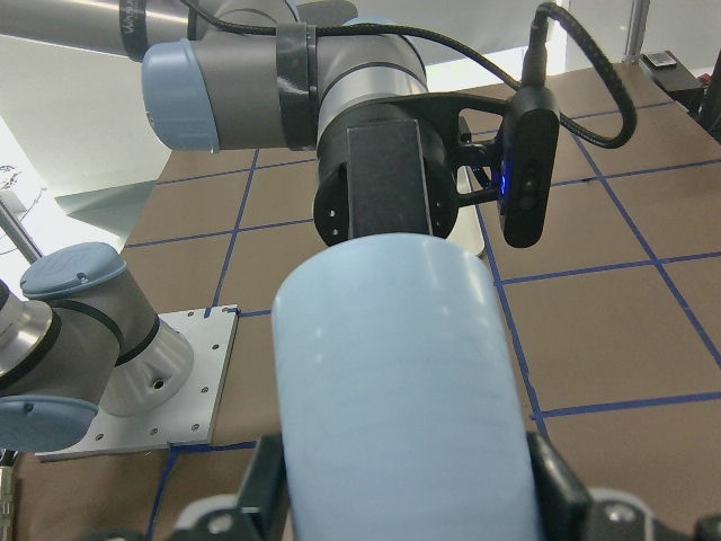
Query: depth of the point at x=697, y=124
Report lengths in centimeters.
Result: 105.4 cm
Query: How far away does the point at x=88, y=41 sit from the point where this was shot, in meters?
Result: 0.426 m
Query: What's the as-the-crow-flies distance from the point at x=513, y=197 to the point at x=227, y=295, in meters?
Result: 0.722 m
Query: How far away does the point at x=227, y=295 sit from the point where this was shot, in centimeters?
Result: 92.2 cm
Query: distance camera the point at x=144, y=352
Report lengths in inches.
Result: 28.0 in
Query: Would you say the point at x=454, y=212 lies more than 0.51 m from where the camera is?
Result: No
